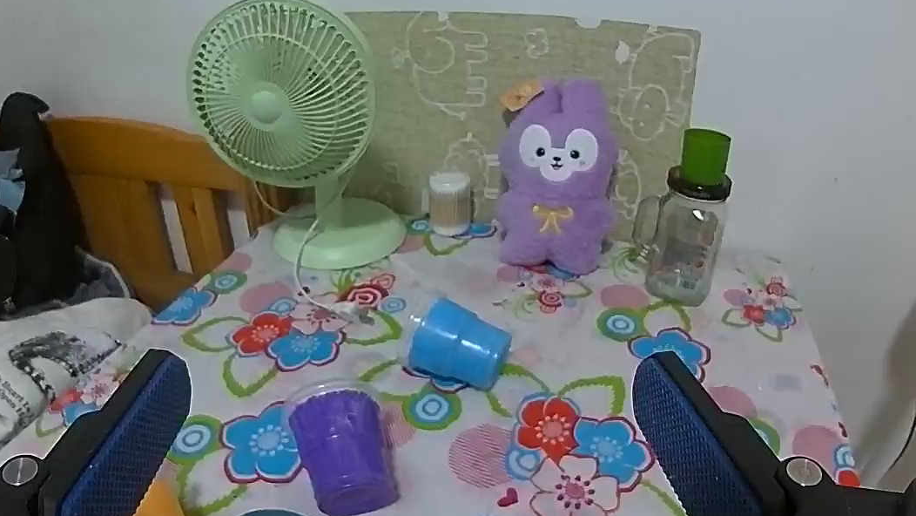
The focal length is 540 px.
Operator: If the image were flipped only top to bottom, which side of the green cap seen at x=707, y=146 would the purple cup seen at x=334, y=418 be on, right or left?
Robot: left
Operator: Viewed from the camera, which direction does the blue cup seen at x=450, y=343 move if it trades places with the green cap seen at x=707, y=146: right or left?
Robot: right
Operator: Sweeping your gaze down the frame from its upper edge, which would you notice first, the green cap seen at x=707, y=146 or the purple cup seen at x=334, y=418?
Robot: the green cap
